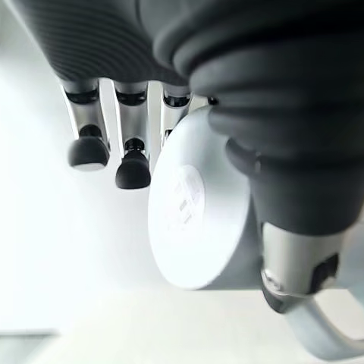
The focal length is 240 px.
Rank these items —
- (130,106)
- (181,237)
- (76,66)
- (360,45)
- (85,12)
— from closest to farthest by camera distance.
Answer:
1. (360,45)
2. (85,12)
3. (76,66)
4. (181,237)
5. (130,106)

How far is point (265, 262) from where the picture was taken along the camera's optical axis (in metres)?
0.083

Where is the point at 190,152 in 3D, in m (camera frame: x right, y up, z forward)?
(0.004, 0.014, 0.116)

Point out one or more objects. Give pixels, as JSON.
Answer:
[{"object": "mug", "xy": [201, 212]}]

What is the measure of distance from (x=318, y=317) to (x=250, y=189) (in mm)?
62

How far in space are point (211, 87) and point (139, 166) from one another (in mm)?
90

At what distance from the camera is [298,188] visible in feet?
0.204

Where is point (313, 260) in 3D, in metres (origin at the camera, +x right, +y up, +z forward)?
(0.041, -0.024, 0.073)

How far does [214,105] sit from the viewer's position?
7.4 cm

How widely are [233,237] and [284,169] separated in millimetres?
34

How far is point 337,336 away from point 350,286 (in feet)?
0.086

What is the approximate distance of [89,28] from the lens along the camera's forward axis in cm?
7.3

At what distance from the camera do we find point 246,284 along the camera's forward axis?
0.321ft

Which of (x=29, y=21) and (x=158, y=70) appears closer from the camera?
(x=29, y=21)

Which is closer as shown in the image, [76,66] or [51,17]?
[51,17]

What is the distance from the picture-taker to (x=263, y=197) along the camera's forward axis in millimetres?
70

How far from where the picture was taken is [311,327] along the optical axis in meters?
0.093

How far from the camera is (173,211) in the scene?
0.121m
